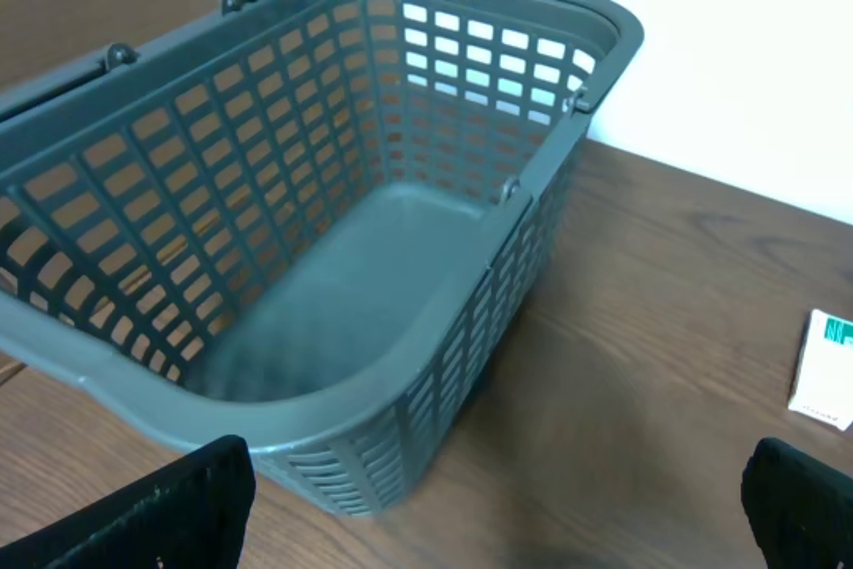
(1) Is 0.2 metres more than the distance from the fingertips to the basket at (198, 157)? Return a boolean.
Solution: false
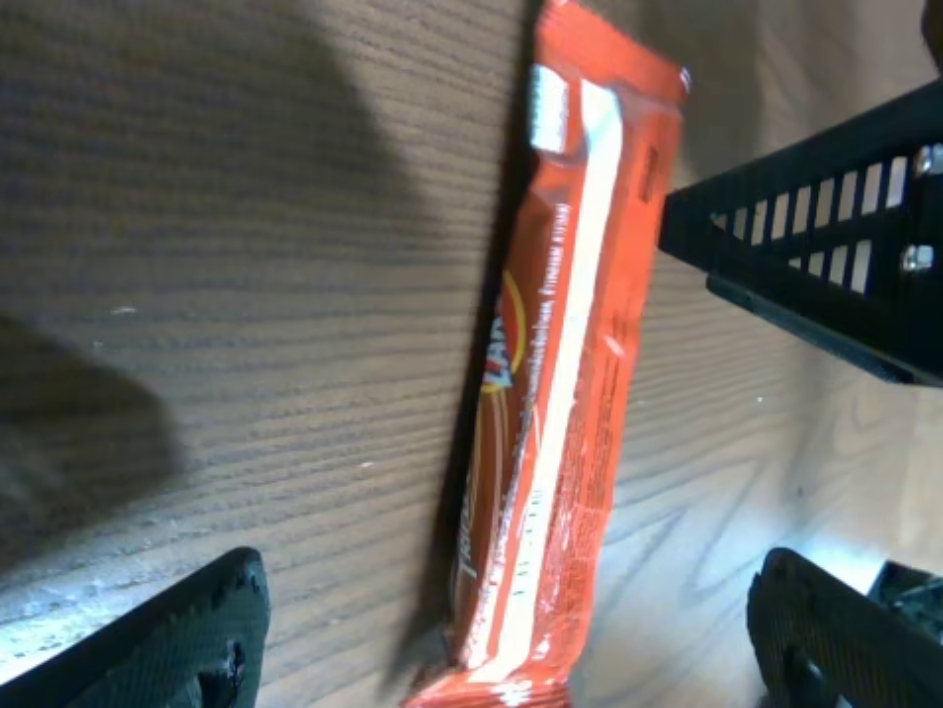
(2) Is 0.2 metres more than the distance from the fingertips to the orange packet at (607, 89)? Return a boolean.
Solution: true
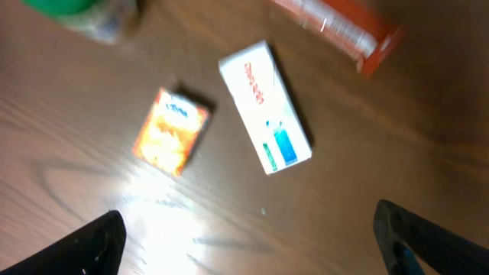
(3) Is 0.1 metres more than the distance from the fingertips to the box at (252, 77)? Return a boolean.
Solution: false
